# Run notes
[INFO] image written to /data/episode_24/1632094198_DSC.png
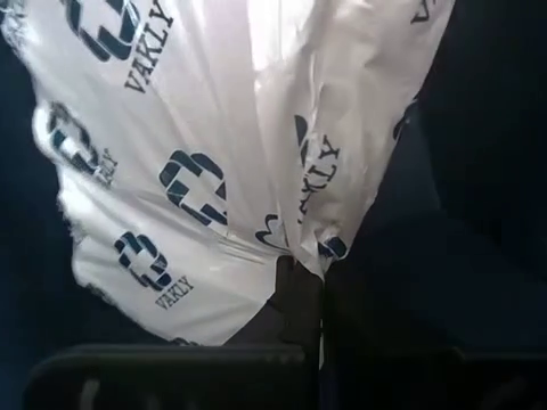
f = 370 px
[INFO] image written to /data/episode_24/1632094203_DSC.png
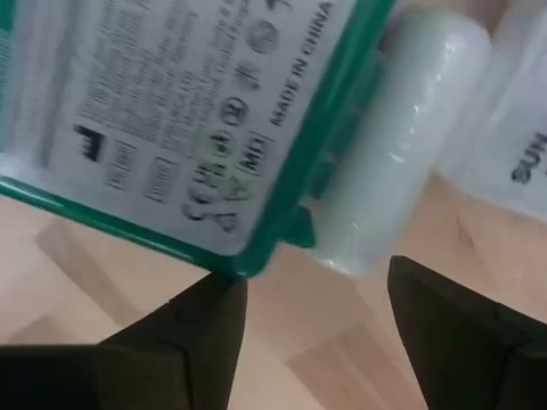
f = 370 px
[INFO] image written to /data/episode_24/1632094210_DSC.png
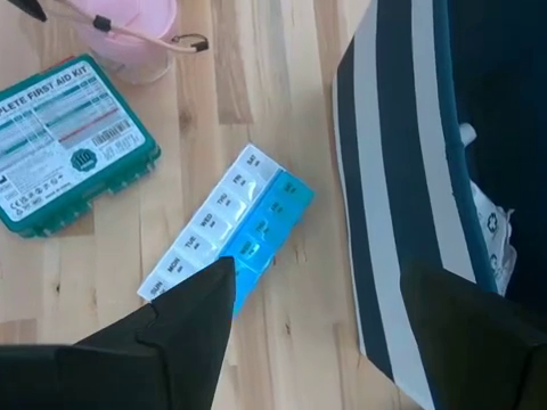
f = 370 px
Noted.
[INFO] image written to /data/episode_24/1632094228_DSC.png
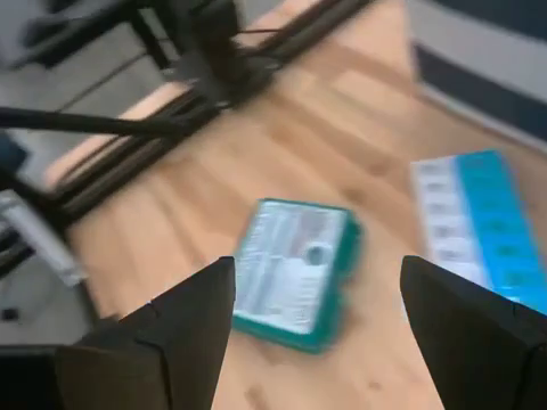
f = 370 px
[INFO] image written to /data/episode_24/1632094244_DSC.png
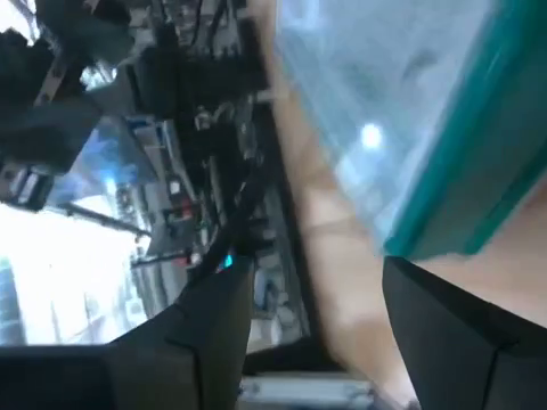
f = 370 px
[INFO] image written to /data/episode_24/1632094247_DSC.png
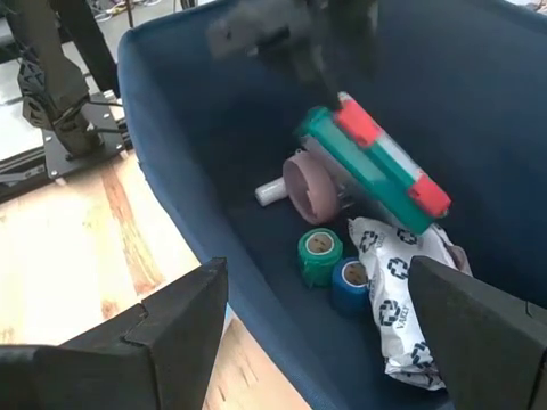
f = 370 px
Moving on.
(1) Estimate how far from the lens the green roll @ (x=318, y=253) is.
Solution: 398 mm
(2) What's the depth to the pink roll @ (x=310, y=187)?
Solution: 408 mm
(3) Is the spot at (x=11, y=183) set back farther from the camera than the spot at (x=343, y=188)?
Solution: yes
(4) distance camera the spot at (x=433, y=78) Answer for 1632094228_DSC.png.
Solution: 457 mm
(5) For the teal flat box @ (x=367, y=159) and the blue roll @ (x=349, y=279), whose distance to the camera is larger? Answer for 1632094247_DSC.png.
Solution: the blue roll
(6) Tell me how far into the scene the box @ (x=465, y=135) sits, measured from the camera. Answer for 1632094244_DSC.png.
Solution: 76 mm
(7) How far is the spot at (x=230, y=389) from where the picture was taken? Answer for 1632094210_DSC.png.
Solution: 384 mm
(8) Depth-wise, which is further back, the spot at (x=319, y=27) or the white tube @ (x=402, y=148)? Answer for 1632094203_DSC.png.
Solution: the white tube @ (x=402, y=148)
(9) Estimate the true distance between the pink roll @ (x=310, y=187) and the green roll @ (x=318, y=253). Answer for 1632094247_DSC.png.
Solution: 72 mm
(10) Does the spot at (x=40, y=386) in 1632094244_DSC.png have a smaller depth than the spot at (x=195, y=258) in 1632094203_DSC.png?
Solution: yes
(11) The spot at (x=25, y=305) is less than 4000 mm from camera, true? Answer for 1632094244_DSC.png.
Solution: yes
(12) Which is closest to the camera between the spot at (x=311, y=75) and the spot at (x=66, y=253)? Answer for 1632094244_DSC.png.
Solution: the spot at (x=311, y=75)
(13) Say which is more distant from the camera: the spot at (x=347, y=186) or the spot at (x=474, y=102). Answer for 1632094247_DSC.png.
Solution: the spot at (x=347, y=186)
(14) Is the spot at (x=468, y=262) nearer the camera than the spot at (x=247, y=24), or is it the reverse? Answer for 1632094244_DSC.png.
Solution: the spot at (x=468, y=262)
